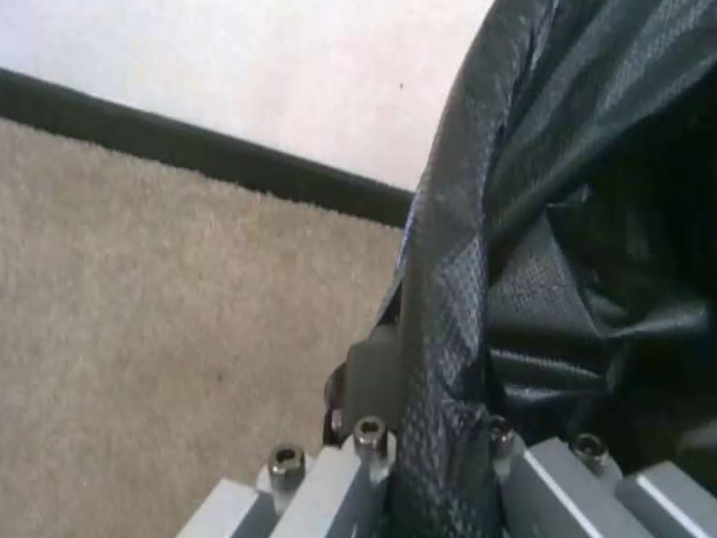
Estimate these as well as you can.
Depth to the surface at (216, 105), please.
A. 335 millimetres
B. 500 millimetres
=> B
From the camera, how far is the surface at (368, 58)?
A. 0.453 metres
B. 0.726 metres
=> A
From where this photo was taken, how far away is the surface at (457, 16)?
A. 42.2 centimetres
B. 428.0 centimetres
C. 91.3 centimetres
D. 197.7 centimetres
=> A
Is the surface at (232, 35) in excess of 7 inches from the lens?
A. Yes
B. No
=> A
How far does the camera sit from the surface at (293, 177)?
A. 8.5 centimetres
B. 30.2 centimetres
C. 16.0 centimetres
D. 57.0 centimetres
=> D
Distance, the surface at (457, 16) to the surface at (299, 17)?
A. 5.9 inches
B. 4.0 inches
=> A
